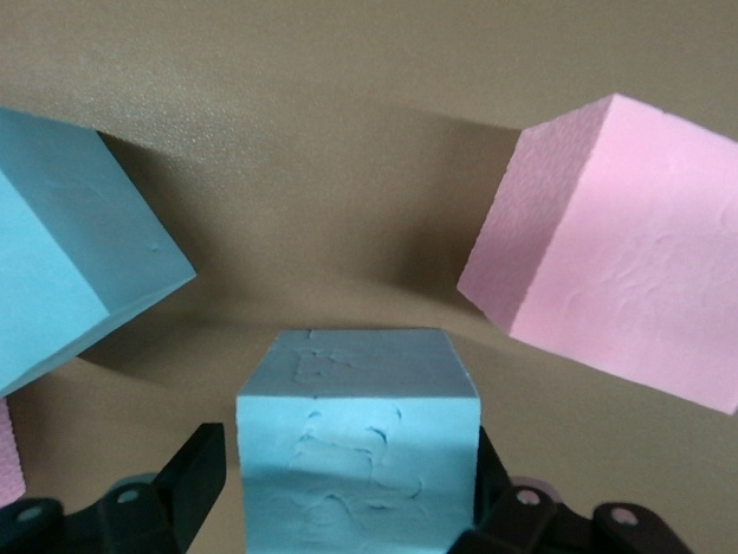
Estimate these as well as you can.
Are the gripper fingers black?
Yes, the gripper fingers are black.
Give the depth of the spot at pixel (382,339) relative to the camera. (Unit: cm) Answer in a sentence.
The depth is 16 centimeters.
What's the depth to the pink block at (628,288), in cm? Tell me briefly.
11 centimeters or so.
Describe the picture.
Light blue and pink foam-like blocks sit on a plain tan surface, with black gripper fingers on either side of a blue block at the bottom.
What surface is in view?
It is a plain tan or brownish surface.
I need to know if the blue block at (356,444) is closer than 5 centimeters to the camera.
Nope.
